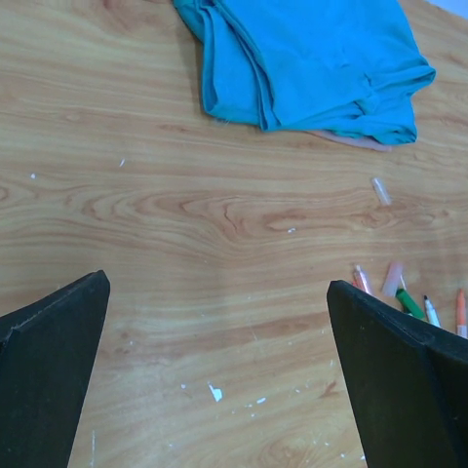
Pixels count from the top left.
In the image, the sideways direction away from the orange-tipped pen seen at (462,327) for the gripper is left.
Moving the orange-tipped pen seen at (462,327) over to the pale pink translucent pen seen at (361,277) requires a horizontal shift in the frame to the left.
